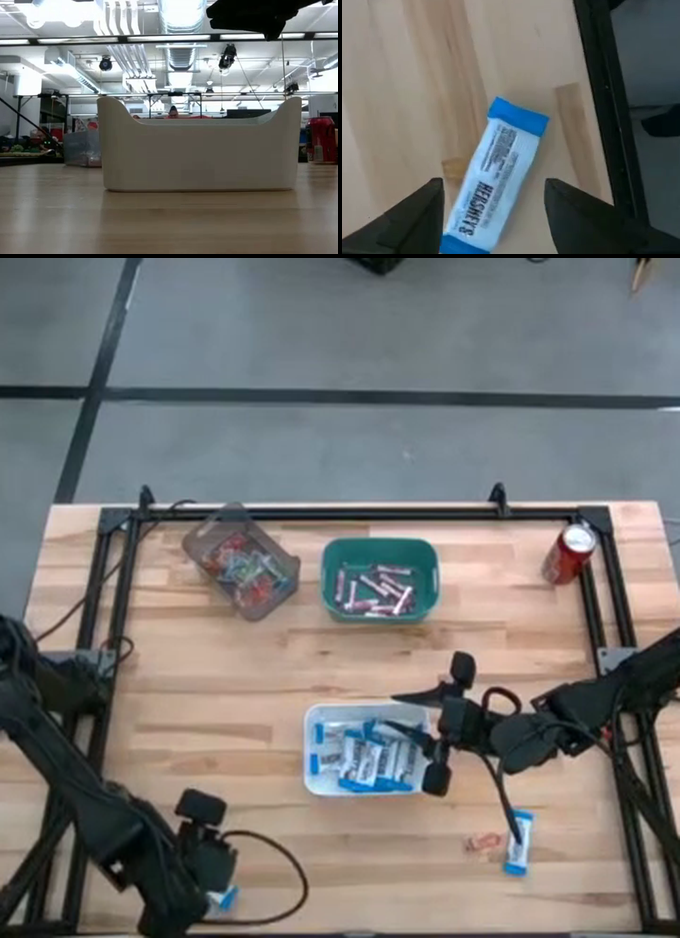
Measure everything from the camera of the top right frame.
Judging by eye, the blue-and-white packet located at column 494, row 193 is 152 mm from the camera.
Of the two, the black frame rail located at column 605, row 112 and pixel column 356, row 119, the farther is the black frame rail located at column 605, row 112.
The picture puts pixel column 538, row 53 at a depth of 169 mm.
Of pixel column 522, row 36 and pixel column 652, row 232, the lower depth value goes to pixel column 652, row 232.
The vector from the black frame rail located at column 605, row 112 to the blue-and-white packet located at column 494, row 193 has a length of 83 mm.
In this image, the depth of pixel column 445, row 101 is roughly 156 mm.
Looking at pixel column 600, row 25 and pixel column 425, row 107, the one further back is pixel column 600, row 25.
